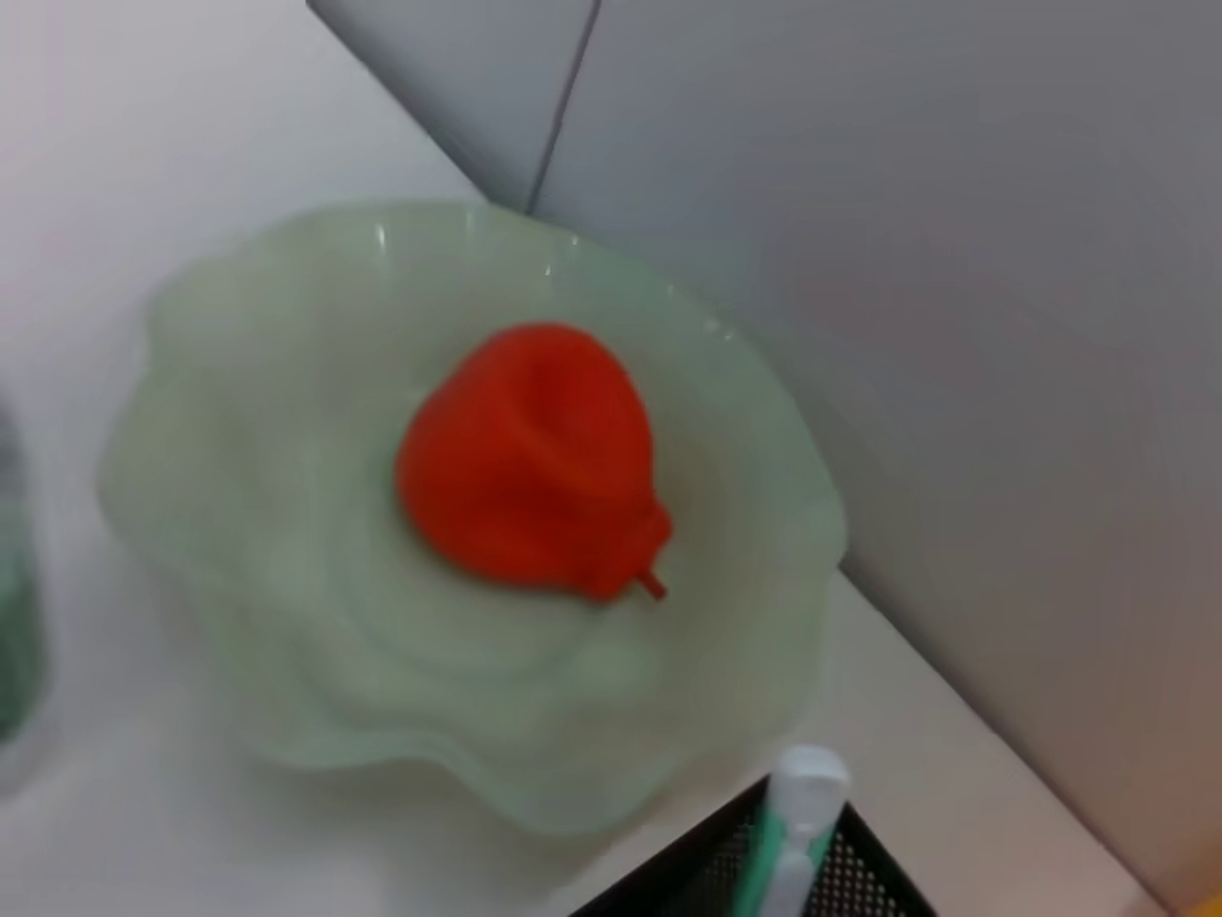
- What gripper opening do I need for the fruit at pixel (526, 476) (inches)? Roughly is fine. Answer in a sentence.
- The real-world width of the fruit at pixel (526, 476) is close to 3 inches.
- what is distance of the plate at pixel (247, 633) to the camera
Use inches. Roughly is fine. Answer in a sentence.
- The depth of the plate at pixel (247, 633) is 13 inches.
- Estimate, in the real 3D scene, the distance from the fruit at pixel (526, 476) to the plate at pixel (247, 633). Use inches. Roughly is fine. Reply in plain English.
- Straight-line distance, the fruit at pixel (526, 476) to the plate at pixel (247, 633): 4 inches.
